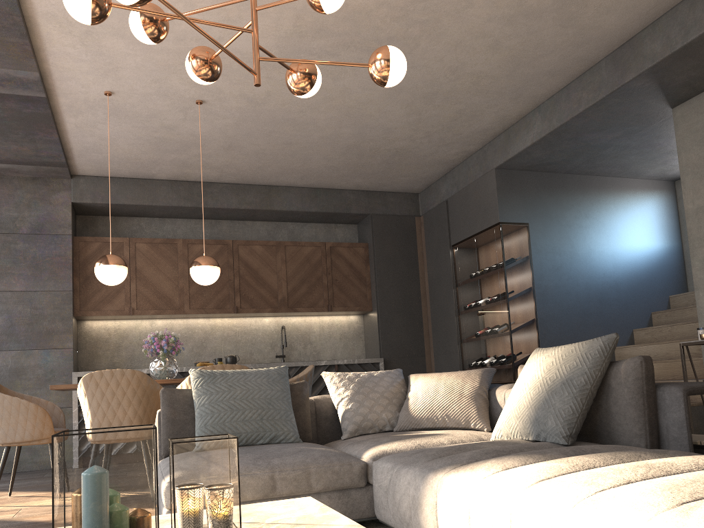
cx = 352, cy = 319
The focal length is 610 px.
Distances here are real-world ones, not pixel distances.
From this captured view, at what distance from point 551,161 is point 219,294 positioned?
3.85m

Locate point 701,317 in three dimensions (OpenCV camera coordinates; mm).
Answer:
(2764, -19, 4800)

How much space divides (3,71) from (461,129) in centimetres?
389

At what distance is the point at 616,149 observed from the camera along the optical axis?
5.87 m

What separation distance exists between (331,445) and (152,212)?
15.5 feet

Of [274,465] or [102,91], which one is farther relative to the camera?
[102,91]

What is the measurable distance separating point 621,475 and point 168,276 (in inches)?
236

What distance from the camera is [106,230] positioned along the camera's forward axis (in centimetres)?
697

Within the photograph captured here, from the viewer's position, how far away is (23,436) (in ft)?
13.4

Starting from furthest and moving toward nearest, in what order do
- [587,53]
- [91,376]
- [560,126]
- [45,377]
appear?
1. [45,377]
2. [560,126]
3. [587,53]
4. [91,376]

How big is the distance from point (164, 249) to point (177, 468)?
5.83 meters

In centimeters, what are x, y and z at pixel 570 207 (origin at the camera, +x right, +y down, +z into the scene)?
(232, -118, 644)

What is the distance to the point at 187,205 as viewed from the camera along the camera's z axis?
682 centimetres

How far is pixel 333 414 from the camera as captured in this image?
11.4ft

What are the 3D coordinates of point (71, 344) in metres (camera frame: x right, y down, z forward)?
(-2.89, 0.25, 6.25)

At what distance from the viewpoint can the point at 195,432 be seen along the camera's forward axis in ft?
9.65

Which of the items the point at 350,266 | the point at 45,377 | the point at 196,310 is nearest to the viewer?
the point at 45,377

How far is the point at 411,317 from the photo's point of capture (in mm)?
7546

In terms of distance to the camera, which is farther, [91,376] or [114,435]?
[91,376]

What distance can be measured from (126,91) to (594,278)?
4.84m

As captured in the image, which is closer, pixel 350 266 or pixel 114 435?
pixel 114 435

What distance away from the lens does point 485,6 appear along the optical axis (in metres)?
3.98

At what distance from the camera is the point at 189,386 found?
3966 mm
